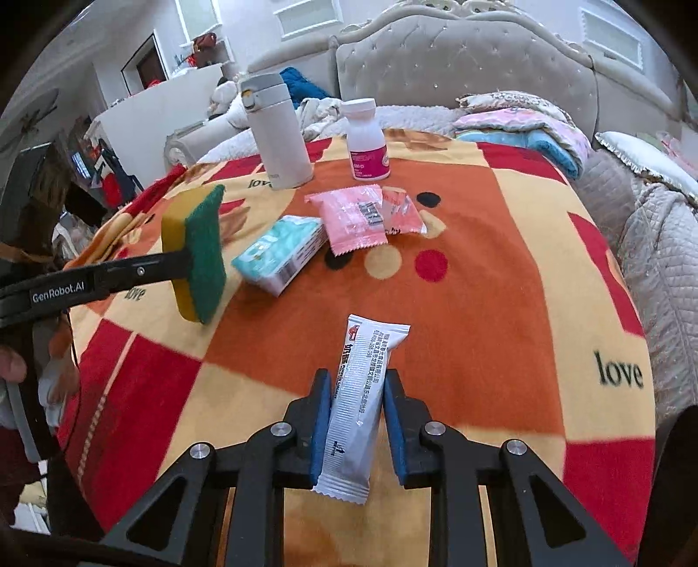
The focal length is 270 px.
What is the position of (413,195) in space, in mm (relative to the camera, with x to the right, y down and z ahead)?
(69, -126, 271)

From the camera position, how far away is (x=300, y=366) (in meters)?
0.170

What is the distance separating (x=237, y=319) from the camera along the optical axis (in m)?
0.207

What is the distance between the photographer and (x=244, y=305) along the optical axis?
215 millimetres

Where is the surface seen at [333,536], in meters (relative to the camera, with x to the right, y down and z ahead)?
(-0.009, 0.115, 0.101)

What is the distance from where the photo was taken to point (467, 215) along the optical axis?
0.230m

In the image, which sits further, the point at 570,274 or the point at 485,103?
the point at 485,103

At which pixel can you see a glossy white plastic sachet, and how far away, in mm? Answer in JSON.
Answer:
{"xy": [360, 393], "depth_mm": 109}

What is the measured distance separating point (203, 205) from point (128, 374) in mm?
183

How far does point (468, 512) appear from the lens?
0.045 m

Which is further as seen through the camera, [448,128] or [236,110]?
[236,110]

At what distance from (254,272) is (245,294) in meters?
0.033

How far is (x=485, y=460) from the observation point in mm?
65

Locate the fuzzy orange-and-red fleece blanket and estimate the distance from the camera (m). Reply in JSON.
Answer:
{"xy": [502, 305], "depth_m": 0.164}

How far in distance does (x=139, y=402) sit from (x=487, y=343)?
0.896ft

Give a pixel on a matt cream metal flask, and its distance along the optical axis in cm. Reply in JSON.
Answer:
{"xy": [279, 131], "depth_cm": 27.9}

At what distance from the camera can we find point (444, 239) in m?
0.215

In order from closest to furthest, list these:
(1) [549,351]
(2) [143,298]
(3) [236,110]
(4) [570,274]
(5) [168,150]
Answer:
(1) [549,351], (4) [570,274], (2) [143,298], (5) [168,150], (3) [236,110]

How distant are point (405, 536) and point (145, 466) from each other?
7.25 inches

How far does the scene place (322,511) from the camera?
111 millimetres
